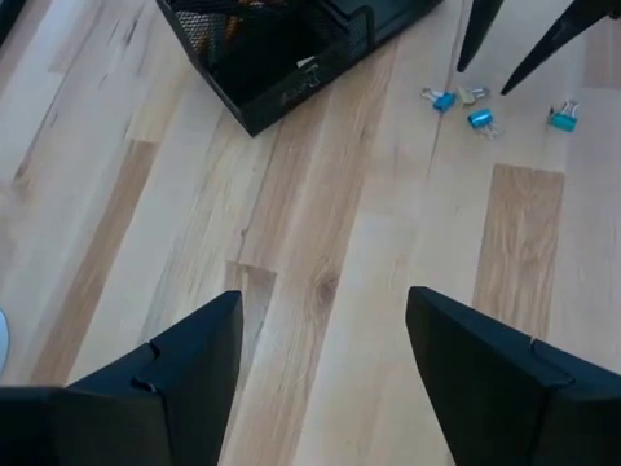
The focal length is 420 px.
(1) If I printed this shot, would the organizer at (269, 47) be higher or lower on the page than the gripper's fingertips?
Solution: Higher
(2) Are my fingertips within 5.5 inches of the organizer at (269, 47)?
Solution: No
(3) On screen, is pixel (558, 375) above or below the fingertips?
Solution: Below
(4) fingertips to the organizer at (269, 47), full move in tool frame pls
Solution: Left: 1.1 inches / up: 3.4 inches / forward: 11.5 inches
